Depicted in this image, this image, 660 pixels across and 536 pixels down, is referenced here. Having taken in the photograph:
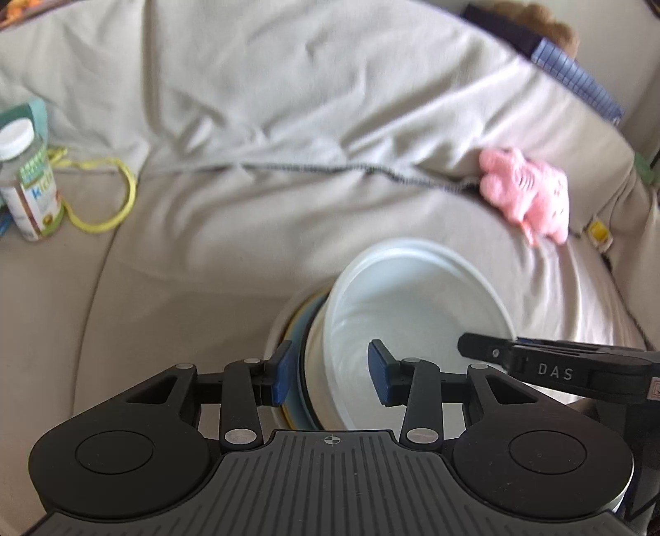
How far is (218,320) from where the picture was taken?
289 mm

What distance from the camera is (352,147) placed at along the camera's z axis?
45.4 cm

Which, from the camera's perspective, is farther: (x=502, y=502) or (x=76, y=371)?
(x=76, y=371)

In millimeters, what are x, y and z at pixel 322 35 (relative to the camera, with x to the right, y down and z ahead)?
(-11, -314, 320)

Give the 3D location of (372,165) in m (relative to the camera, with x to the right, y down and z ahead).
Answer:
(0.065, -0.169, 0.465)

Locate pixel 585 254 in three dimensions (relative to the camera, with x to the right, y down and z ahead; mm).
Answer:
(599, -42, 541)

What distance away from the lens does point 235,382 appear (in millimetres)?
85

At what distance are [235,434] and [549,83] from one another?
652 millimetres

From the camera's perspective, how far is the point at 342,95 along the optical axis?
0.394 m

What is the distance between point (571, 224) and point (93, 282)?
91.5 cm

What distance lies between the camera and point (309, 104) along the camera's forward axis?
1.318 ft

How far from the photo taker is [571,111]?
418 mm

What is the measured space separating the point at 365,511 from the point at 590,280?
71.2cm

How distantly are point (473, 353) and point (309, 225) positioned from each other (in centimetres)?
25.1

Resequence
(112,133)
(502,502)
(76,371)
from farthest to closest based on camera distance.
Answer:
(112,133) > (76,371) > (502,502)

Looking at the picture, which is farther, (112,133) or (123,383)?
(112,133)

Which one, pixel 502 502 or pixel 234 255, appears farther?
pixel 234 255

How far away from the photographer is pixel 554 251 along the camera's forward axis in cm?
49.4

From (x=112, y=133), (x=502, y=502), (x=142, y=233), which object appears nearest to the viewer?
(x=502, y=502)

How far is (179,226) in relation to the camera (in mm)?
344

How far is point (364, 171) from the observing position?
463 millimetres

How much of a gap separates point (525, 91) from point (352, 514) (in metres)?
0.609

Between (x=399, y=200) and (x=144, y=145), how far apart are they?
0.428 m
